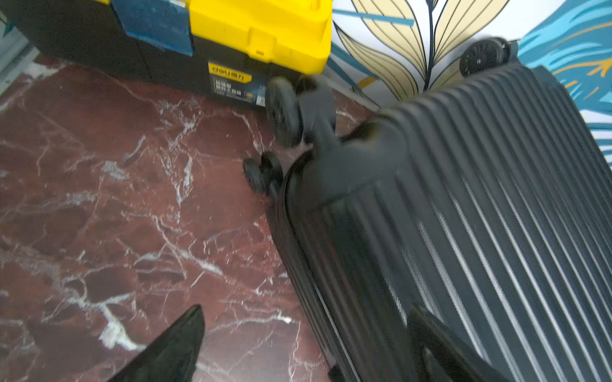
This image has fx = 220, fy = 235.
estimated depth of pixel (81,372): 0.231 m
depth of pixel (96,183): 0.272 m
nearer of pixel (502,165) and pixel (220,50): pixel (502,165)
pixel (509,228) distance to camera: 0.173 m
